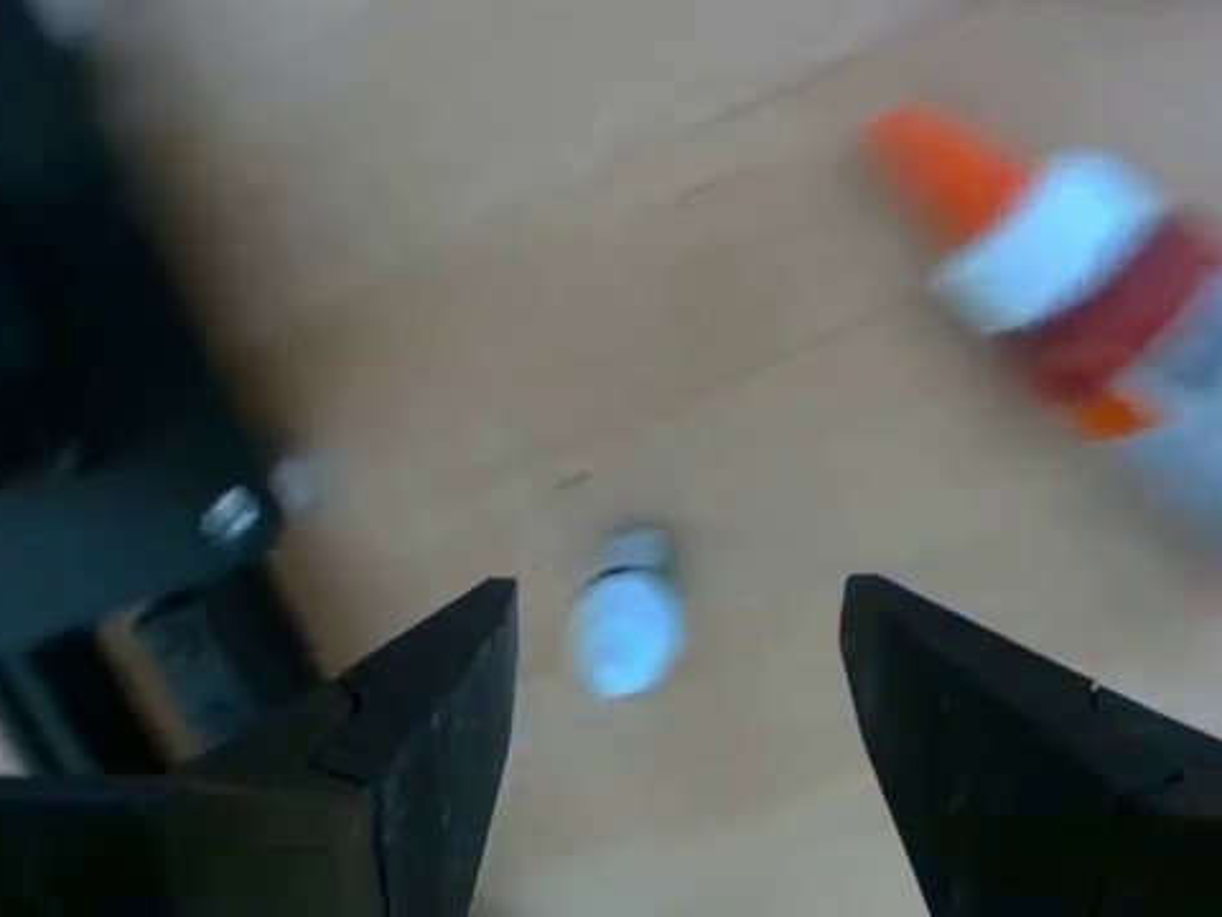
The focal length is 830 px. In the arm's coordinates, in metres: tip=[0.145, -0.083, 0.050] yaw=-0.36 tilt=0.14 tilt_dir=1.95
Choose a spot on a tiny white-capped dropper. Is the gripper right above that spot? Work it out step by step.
Tiny white-capped dropper: at (625, 625)
Where the gripper would land: (660, 483)
Error right in the picture ~ -0.006 m
Error up in the picture ~ -0.019 m
Picture right, in the arm's axes = (cos(yaw), sin(yaw)) = (cos(-0.36), sin(-0.36)) = (0.936, -0.352)
Picture up, in the arm's axes = (-sin(yaw), cos(yaw)) = (0.352, 0.936)
Move = error right * picture right + error up * picture up = -0.006 * (0.936, -0.352) + (-0.019) * (0.352, 0.936) = (-0.012, -0.016) m
Goal = tip + move = (0.145, -0.083) + (-0.012, -0.016) = (0.133, -0.099) m
Length of the move = sqrt((-0.012)**2 + (-0.016)**2) = 0.02000 m
Lined up (within 0.02 m)? 0.02000 >= 0.02, so no
